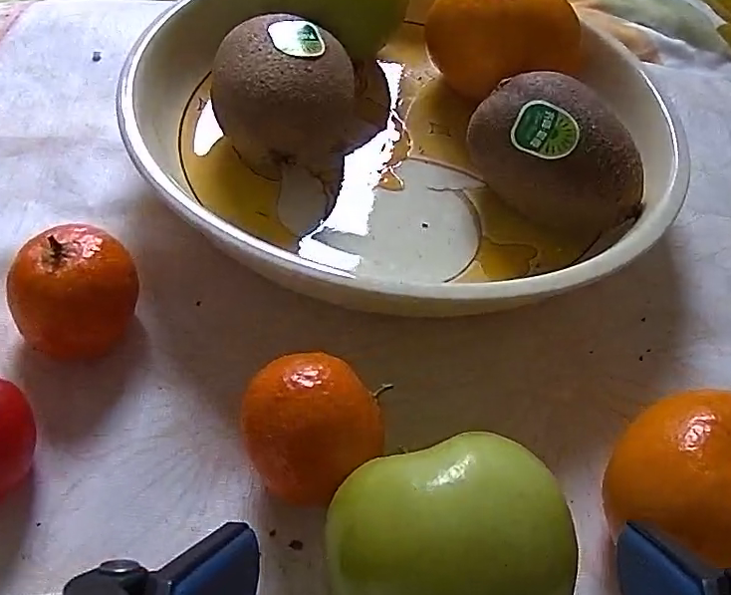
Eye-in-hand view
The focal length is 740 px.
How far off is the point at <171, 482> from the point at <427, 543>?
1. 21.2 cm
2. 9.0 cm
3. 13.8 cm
2. 9.0 cm
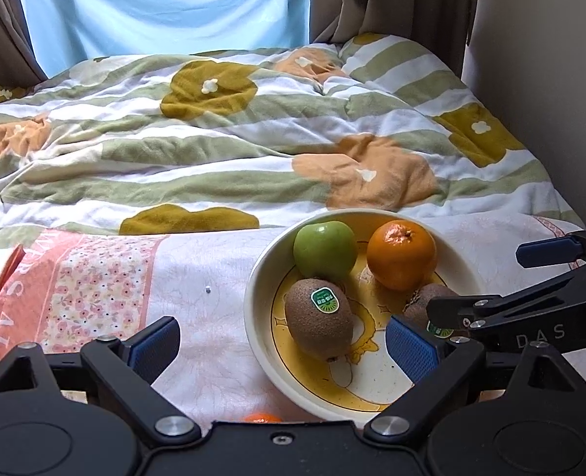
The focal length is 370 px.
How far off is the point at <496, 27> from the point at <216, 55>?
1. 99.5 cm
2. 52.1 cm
1. 99.5 cm
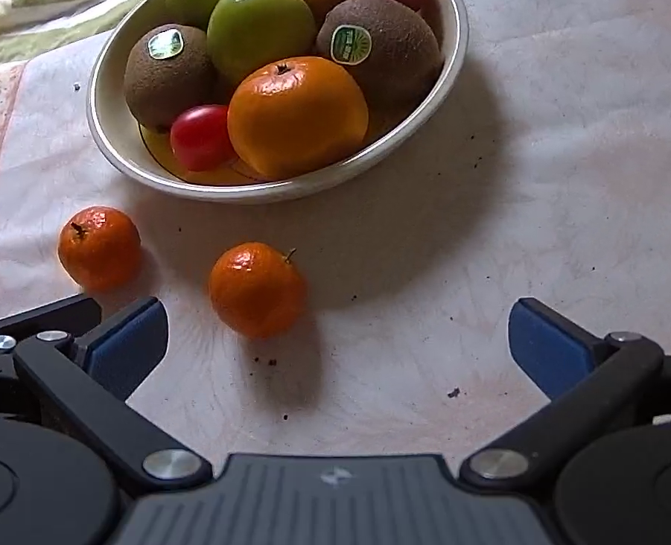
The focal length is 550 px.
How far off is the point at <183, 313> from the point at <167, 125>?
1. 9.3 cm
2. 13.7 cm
1. 9.3 cm
